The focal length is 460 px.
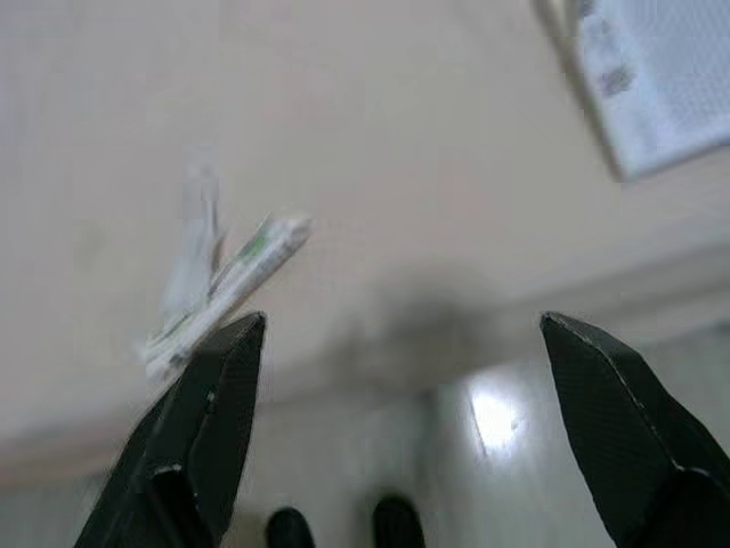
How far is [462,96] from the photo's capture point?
34.5 cm

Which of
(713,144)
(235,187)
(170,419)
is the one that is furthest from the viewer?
(235,187)

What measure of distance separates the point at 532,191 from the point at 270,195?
19.2 centimetres

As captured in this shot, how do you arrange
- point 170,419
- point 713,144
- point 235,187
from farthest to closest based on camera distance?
point 235,187 → point 713,144 → point 170,419

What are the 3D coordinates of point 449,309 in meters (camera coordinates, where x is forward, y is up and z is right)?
(0.325, -0.029, 0.058)

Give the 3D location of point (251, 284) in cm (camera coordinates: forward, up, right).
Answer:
(34.6, -1.2, -8.7)

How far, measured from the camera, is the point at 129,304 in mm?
364

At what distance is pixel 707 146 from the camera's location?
0.300 m

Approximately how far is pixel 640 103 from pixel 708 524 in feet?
1.015

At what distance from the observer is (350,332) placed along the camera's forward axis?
340 millimetres

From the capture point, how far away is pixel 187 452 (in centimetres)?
6.6

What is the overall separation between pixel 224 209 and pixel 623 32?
1.010ft

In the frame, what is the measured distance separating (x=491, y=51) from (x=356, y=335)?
0.775ft

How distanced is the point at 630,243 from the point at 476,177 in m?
0.114

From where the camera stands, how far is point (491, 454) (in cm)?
68.3

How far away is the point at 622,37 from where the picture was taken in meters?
0.304

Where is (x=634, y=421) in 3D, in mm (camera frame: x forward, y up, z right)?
(74, -25, 43)

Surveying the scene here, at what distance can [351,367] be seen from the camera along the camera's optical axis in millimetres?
340

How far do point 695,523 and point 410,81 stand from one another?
34.4 cm

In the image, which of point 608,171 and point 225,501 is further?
point 608,171

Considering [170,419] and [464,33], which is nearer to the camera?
[170,419]

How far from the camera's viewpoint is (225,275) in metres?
0.344

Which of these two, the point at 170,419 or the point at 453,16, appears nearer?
the point at 170,419
